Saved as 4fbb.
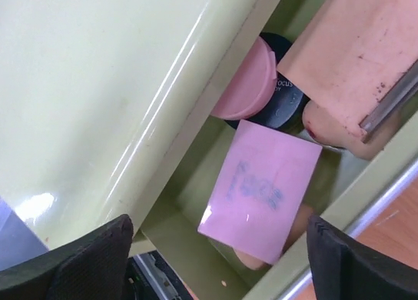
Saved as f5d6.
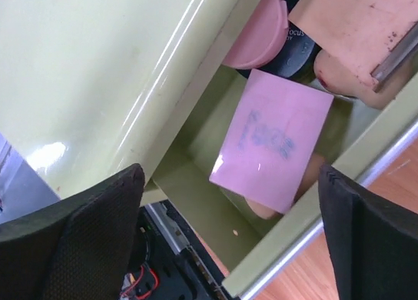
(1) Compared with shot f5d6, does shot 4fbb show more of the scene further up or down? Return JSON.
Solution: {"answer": "up"}
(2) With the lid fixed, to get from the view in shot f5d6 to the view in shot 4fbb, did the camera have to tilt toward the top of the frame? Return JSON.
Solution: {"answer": "yes"}
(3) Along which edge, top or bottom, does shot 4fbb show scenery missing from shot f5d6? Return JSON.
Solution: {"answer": "top"}
